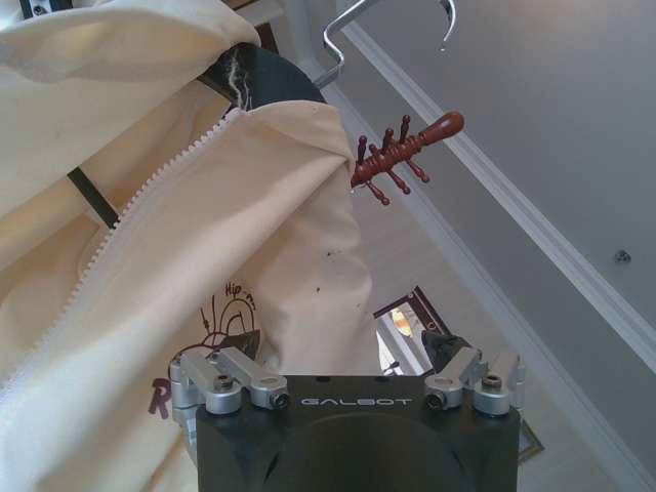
At what distance from the camera does the point at (x=602, y=437) appear? (Unit: metres) Reply in plain English. Answer: In this image, the depth of the point at (x=602, y=437) is roughly 2.71 m.
What depth would a depth sensor at the camera report for the point at (x=584, y=431)? (Unit: metres) Reply in plain English. Answer: The estimated depth of the point at (x=584, y=431) from the camera is 2.76 m.
Depth reading at the point at (x=409, y=255)? (Unit: metres) Reply in plain English. Answer: Seen from the camera, the point at (x=409, y=255) lies at a depth of 3.39 m.
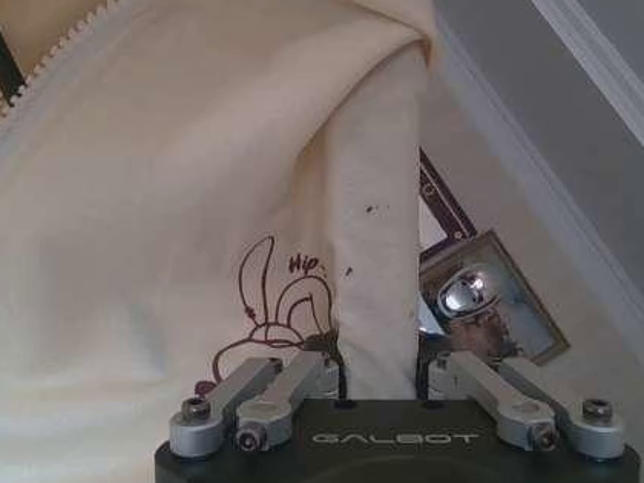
At what distance from the camera does the point at (x=575, y=281) appear? (Unit: metres) Reply in plain English. Answer: In this image, the depth of the point at (x=575, y=281) is roughly 3.51 m.
What depth would a depth sensor at the camera report for the point at (x=515, y=190)? (Unit: metres) Reply in plain English. Answer: The estimated depth of the point at (x=515, y=190) from the camera is 3.64 m.
Depth reading at the point at (x=448, y=147)? (Unit: metres) Reply in plain English. Answer: Seen from the camera, the point at (x=448, y=147) lies at a depth of 3.72 m.
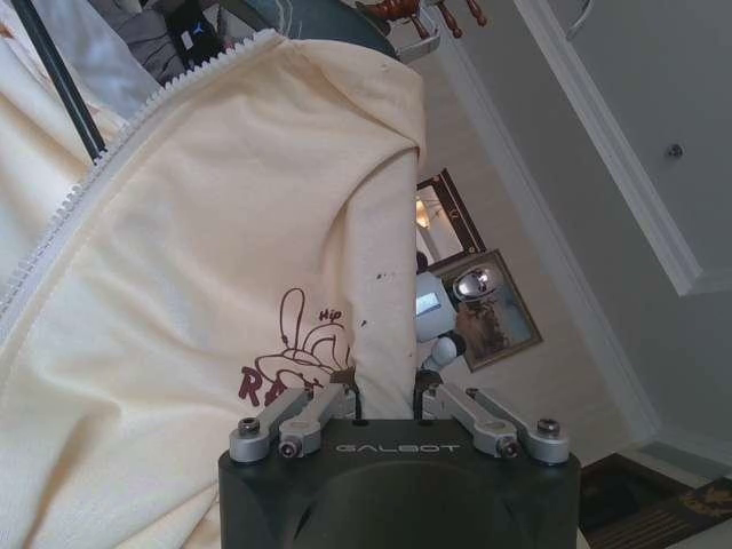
At what distance from the camera does the point at (x=500, y=342) appear? (Unit: metres) Reply in plain English. Answer: In this image, the depth of the point at (x=500, y=342) is roughly 3.51 m.
What depth would a depth sensor at the camera report for the point at (x=685, y=402)? (Unit: metres) Reply in plain English. Answer: The estimated depth of the point at (x=685, y=402) from the camera is 2.93 m.
Depth reading at the point at (x=149, y=56)? (Unit: metres) Reply in plain English. Answer: Seen from the camera, the point at (x=149, y=56) lies at a depth of 2.48 m.
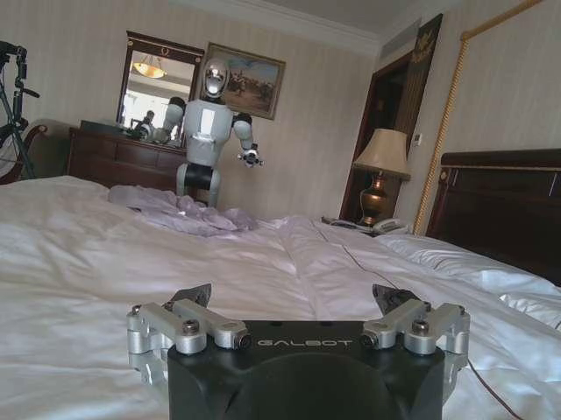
At what distance from the camera does the point at (x=412, y=128) appear? (Unit: metres) Reply in plain English. Answer: In this image, the depth of the point at (x=412, y=128) is roughly 2.68 m.
What depth would a depth sensor at the camera report for the point at (x=124, y=182)? (Unit: metres) Reply in plain English. Answer: The estimated depth of the point at (x=124, y=182) from the camera is 3.12 m.
Depth reading at the point at (x=439, y=154)? (Unit: metres) Reply in plain English. Answer: Seen from the camera, the point at (x=439, y=154) lies at a depth of 2.27 m.
